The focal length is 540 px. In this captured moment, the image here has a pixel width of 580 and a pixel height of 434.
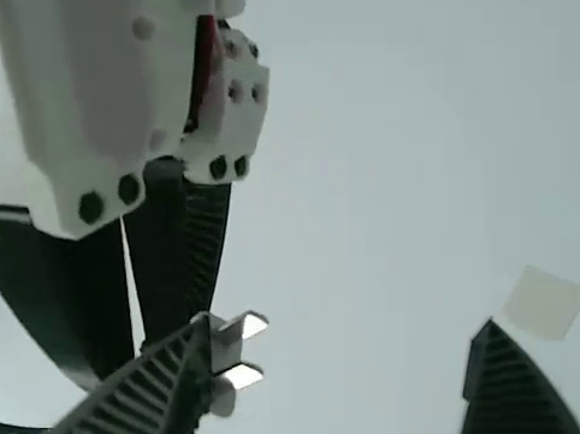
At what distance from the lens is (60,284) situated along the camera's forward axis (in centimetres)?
11.2

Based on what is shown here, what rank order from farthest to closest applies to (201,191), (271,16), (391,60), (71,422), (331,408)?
(271,16) > (391,60) > (331,408) > (201,191) > (71,422)

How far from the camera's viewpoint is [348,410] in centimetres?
52.2

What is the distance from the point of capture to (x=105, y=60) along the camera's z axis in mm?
108

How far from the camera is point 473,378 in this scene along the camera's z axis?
10.1 cm

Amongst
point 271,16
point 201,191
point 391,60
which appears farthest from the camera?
point 271,16

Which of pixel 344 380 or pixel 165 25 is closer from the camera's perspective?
pixel 165 25

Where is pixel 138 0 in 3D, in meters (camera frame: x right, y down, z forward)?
(-0.032, -0.045, 0.114)

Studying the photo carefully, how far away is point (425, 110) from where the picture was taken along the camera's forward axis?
57.6 centimetres

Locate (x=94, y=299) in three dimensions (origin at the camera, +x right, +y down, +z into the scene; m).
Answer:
(-0.044, 0.019, 0.121)

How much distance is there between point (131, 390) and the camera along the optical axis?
9.6 cm

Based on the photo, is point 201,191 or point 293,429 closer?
point 201,191

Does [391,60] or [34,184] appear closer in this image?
[34,184]

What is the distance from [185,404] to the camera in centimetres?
9.9

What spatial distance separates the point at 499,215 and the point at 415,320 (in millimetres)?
126

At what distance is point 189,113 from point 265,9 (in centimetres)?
62.9

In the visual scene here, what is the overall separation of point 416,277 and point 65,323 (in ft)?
1.48

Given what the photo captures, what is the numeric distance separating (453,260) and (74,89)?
1.544ft

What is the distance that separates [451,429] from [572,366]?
113 mm

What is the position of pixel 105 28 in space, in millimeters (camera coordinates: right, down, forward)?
(-36, -37, 107)

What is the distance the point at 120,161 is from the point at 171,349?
4.0 cm

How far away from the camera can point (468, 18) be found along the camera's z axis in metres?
0.58

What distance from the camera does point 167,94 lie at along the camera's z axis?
0.406 ft
